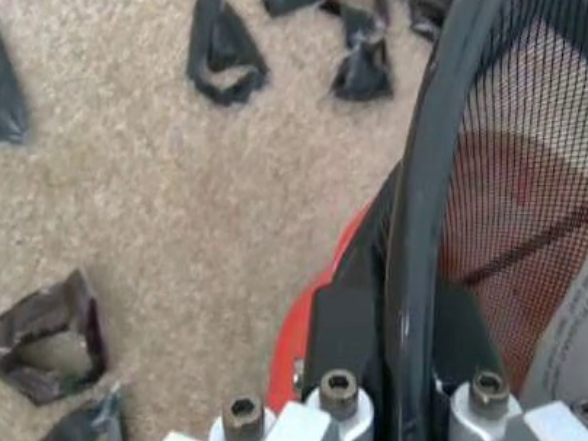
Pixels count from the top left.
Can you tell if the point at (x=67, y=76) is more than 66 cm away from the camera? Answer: No
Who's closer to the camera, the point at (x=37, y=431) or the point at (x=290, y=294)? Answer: The point at (x=37, y=431)
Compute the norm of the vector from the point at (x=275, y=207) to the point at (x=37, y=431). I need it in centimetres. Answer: 19.2 cm
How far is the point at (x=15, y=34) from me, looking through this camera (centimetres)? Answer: 34.0 cm
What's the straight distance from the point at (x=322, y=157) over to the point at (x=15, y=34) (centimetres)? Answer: 21.9 cm
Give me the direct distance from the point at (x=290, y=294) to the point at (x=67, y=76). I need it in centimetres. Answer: 18.9 cm
